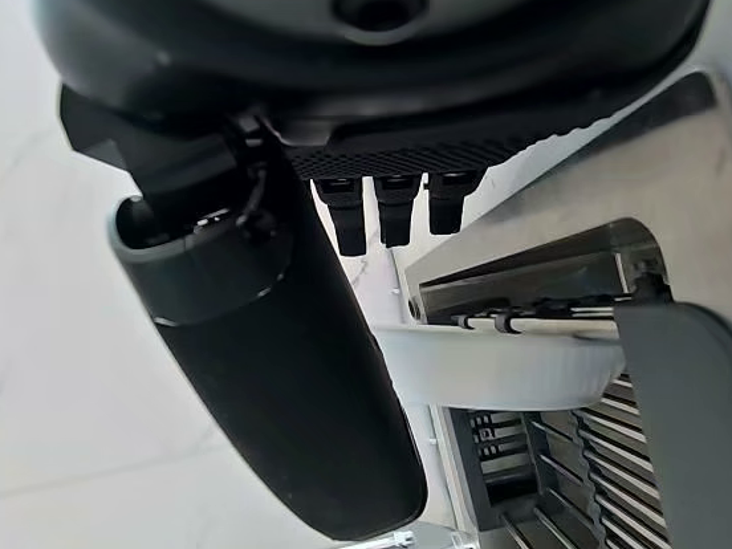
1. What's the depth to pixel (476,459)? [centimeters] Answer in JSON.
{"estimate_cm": 38.1}
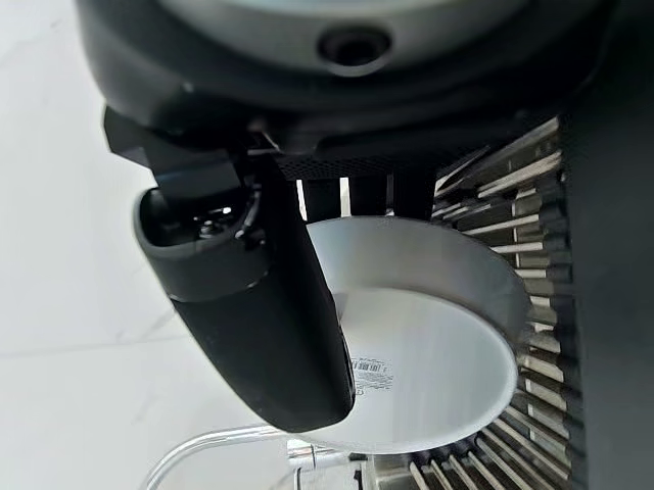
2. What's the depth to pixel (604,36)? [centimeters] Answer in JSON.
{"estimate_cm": 5.0}
